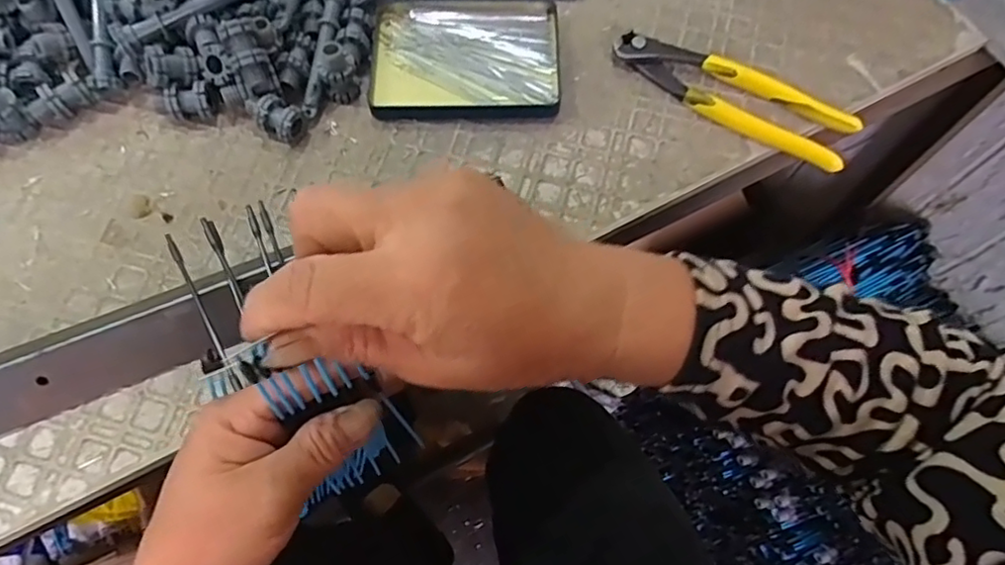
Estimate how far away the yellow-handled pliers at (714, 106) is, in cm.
41.2
